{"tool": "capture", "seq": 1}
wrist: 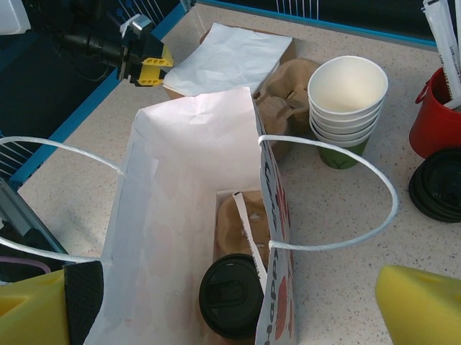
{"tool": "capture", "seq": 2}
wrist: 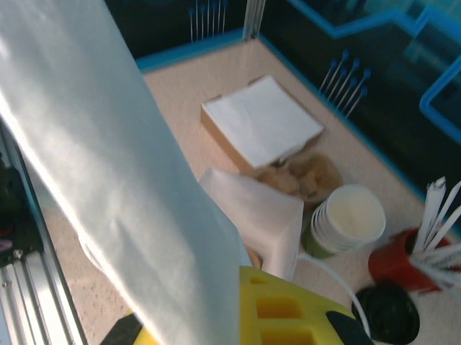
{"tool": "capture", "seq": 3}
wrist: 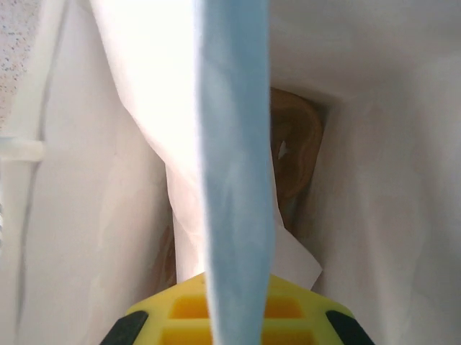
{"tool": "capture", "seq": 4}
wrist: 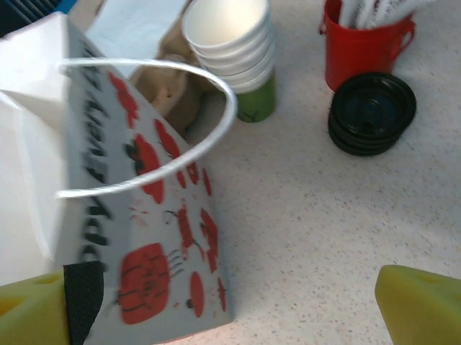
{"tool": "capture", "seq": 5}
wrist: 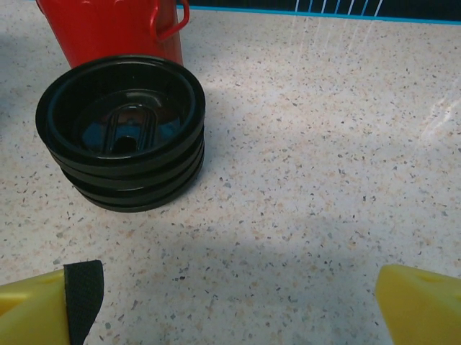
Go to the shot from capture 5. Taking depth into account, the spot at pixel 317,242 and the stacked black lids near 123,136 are 0.13 meters apart.
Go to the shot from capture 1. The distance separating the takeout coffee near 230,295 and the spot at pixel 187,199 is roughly 0.13 meters.
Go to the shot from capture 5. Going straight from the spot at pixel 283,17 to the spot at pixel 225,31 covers 0.09 meters.
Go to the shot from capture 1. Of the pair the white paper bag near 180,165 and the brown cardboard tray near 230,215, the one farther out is the brown cardboard tray.
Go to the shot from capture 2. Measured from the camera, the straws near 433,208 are 0.44 meters away.
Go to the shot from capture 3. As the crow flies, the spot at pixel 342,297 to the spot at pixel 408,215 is 0.06 meters.
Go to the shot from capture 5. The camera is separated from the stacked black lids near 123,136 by 0.16 meters.
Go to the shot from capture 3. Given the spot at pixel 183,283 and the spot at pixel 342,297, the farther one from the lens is the spot at pixel 342,297.
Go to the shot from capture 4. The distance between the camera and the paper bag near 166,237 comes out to 0.21 meters.
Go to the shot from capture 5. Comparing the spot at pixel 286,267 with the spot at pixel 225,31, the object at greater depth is the spot at pixel 225,31.
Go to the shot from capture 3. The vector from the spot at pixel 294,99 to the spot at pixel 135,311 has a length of 0.24 meters.
